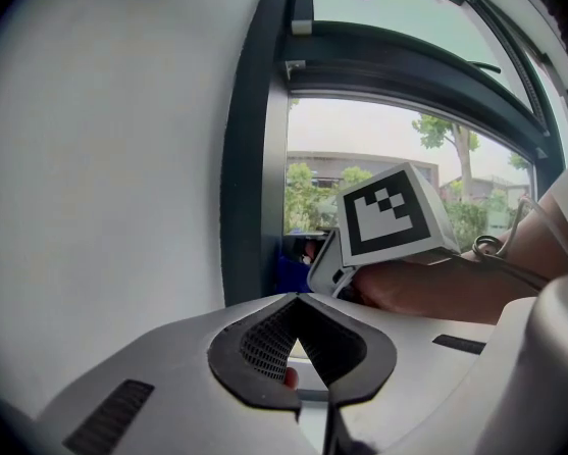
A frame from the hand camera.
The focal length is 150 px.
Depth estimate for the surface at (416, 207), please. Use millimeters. approx. 75 millimeters
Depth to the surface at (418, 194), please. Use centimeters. approx. 7.5 centimeters
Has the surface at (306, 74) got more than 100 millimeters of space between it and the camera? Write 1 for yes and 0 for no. 1
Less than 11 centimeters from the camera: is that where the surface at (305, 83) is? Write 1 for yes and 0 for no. 0
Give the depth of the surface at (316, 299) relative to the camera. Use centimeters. approx. 9.7 centimeters
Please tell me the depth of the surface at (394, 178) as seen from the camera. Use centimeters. approx. 8.7 centimeters
